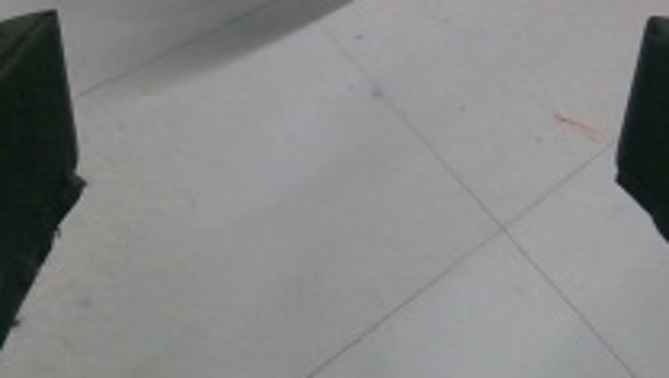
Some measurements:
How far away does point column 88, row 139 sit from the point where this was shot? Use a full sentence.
Looking through the camera, point column 88, row 139 is about 17.1 centimeters away.

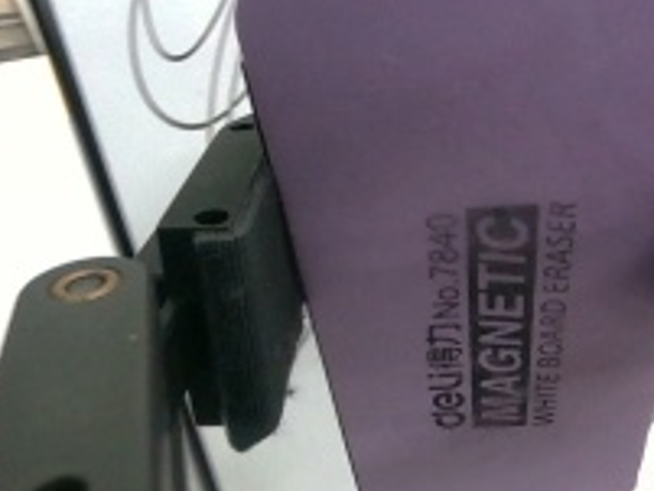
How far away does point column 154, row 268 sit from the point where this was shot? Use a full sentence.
Looking through the camera, point column 154, row 268 is about 8.8 centimeters away.

